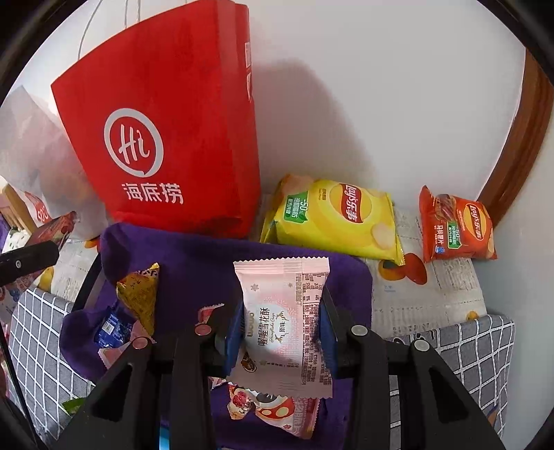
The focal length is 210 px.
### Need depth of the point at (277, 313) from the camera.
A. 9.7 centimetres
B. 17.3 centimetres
A

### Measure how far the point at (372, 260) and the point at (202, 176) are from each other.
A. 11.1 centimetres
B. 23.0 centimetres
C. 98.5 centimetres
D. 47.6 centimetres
B

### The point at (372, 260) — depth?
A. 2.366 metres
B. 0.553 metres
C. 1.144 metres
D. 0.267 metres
D

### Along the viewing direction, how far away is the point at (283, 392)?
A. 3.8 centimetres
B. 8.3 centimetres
B

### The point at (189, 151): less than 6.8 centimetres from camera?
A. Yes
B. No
B

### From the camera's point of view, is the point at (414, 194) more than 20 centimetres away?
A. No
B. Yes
B

